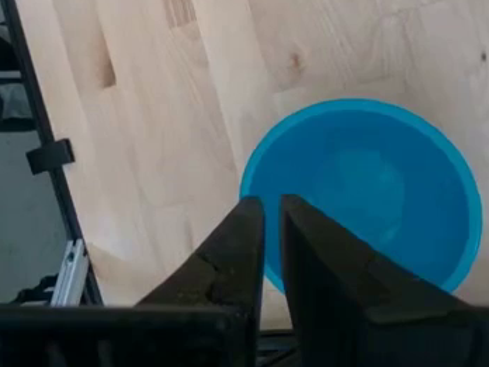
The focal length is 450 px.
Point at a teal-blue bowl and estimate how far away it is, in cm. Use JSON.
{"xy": [363, 196], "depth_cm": 34.9}
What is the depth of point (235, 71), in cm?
37.8
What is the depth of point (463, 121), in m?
0.320
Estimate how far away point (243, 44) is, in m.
0.371
